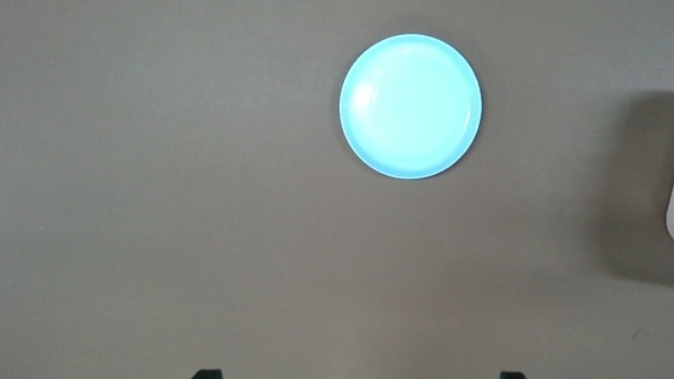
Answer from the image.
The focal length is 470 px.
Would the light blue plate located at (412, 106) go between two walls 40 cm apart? Yes.
